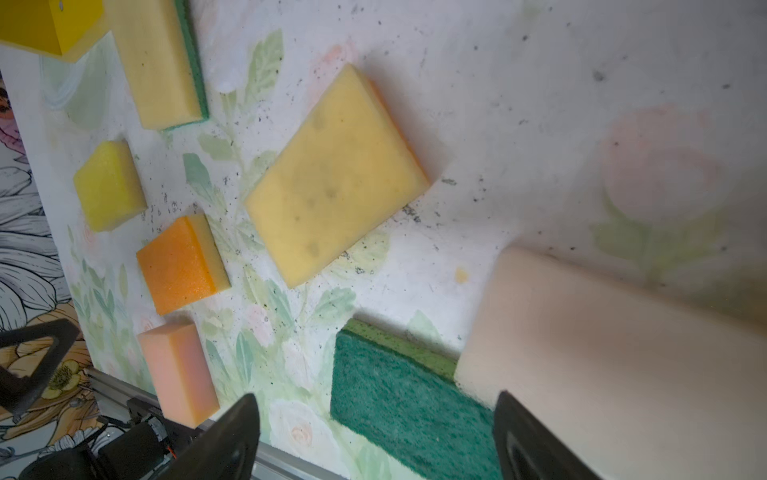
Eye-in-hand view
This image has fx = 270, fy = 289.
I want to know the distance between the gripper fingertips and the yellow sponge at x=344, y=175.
10.8 cm

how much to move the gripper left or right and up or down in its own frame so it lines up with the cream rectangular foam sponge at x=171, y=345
20.9 cm to the left, 11.7 cm down

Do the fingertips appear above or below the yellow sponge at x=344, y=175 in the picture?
below

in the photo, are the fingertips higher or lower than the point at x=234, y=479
higher

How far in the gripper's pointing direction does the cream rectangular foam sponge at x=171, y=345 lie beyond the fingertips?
15.0 cm

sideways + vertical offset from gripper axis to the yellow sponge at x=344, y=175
1.5 cm to the left, 5.7 cm up

